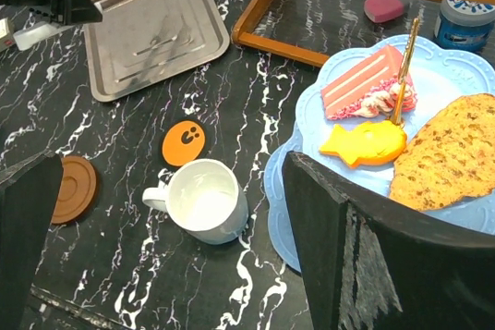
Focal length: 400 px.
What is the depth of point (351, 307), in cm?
8.9
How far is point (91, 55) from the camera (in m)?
0.76
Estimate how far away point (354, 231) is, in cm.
8.8
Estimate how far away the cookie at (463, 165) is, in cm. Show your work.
Real size ~ 6.2 cm
Endpoints: (433, 116), (482, 196)
Size in pixels = sqrt((482 - 433)**2 + (196 - 116)**2) = 94 px
Depth = focal length * real size / size in pixels = 400 * 6.2 / 94 = 26.4 cm
